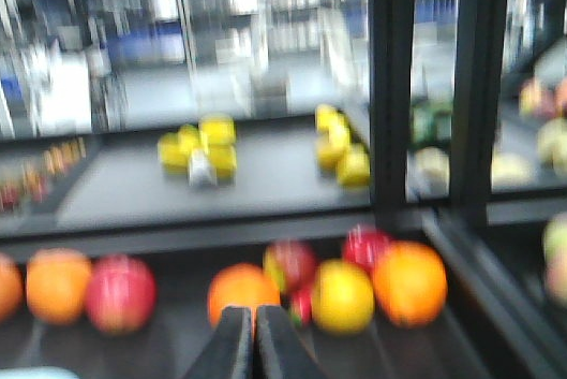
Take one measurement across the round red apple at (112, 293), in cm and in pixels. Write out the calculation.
Actual size ≈ 9.2 cm
Opposite edges: (88, 287), (154, 304)
Size in the image = √((154 - 88)² + (304 - 287)²) = 68 px
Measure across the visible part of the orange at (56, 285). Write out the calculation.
Actual size ≈ 8.6 cm
Opposite edges: (27, 278), (85, 292)
Size in the image = √((85 - 27)² + (292 - 278)²) = 60 px
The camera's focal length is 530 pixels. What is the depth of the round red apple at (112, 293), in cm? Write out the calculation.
Distance from the camera = focal length · actual size / size in the image = 530 · 9.2 / 68 = 71.7 cm
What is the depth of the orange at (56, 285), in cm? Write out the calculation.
Distance from the camera = focal length · actual size / size in the image = 530 · 8.6 / 60 = 76.0 cm
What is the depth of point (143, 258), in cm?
83.5
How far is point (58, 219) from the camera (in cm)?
113.5
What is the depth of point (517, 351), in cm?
54.5
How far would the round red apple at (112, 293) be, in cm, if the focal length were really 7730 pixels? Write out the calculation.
Distance from the camera = focal length · actual size / size in the image = 7730 · 9.2 / 68 = 1045.8 cm
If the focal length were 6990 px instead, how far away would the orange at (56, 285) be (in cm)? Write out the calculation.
Distance from the camera = focal length · actual size / size in the image = 6990 · 8.6 / 60 = 1001.9 cm
